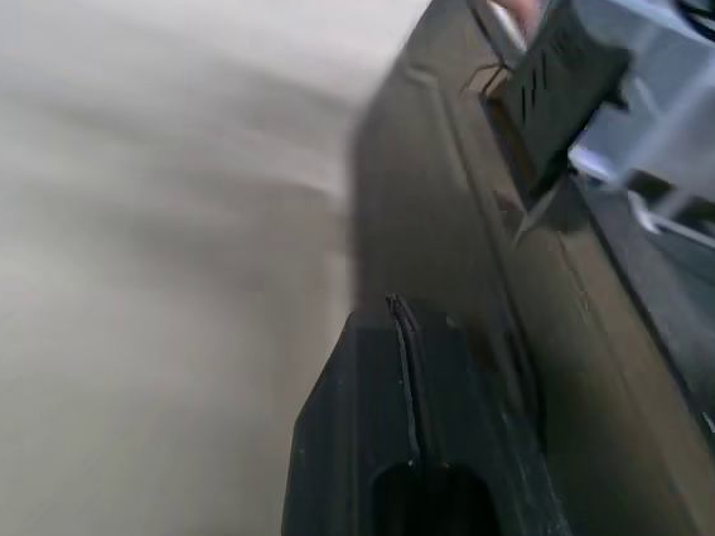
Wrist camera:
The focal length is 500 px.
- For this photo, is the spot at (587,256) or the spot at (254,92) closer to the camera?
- The spot at (587,256).
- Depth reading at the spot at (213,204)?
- Approximately 0.177 meters.
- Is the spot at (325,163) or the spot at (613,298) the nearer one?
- The spot at (613,298).
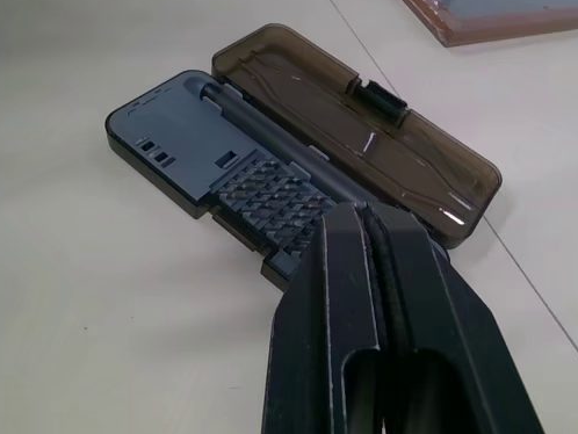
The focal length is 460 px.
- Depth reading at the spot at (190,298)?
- Approximately 0.222 meters.
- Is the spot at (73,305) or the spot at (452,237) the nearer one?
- The spot at (73,305).
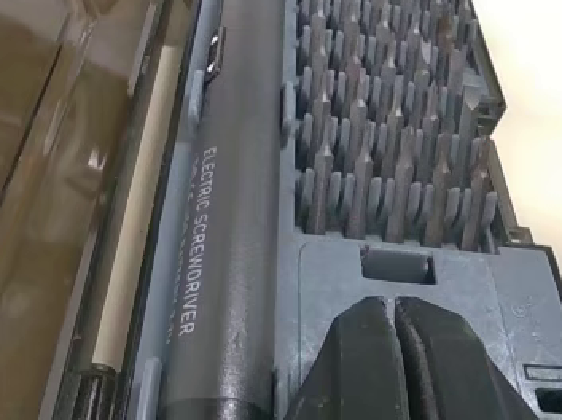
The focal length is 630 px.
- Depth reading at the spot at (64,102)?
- Approximately 0.151 meters.
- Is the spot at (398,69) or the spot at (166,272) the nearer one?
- The spot at (166,272).
